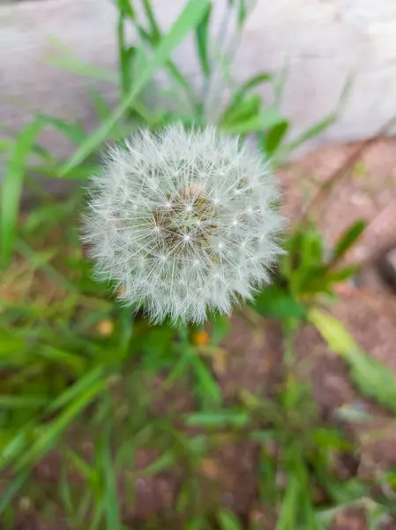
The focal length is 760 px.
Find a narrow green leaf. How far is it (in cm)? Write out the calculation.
Pixel: (57, 427)
Edge pixels: (17, 470), (101, 382)
Apparent span = √((101 - 17)² + (470 - 382)²) = 122 px
Physical span ≈ 5.3 cm
Distance from the camera = focal length · physical span / apparent span = 760 · 5.3 / 122 = 33.0 cm
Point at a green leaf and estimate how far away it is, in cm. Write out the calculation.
Pixel: (218, 419)
Edge pixels: (185, 420), (249, 418)
Apparent span = √((249 - 185)² + (420 - 418)²) = 64 px
Physical span ≈ 2.8 cm
Distance from the camera = focal length · physical span / apparent span = 760 · 2.8 / 64 = 33.2 cm
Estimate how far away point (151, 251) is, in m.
0.26
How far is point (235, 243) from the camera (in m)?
0.26
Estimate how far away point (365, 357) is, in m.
0.39
